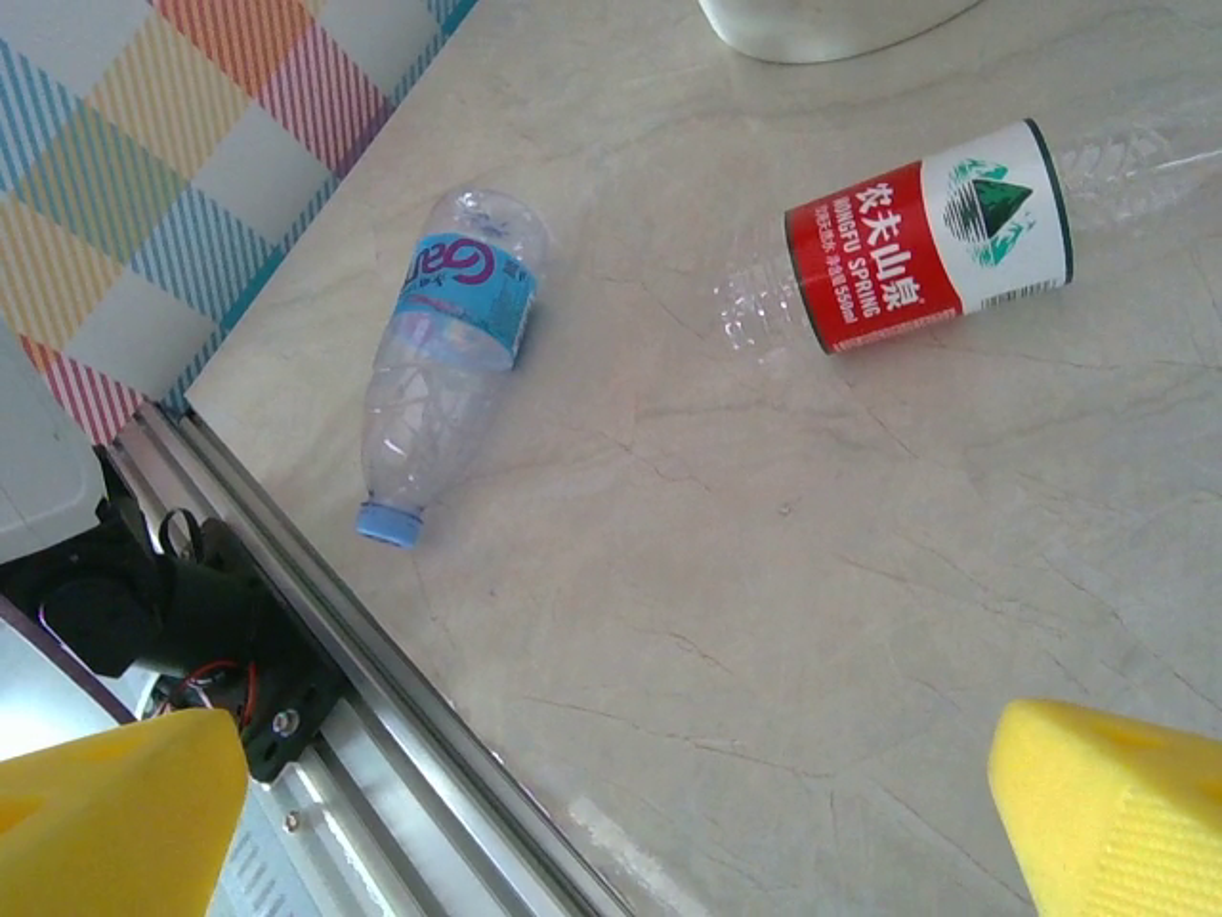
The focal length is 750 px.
length (the blue-labelled bottle at (x=449, y=327)) (inches):
8
closer to viewer the red-labelled bottle at (x=927, y=239) vs the aluminium rail at (x=361, y=669):
red-labelled bottle
the blue-labelled bottle at (x=449, y=327)_width (inches):
3
the red-labelled bottle at (x=927, y=239) to the aluminium rail at (x=361, y=669) dist (inches):
13
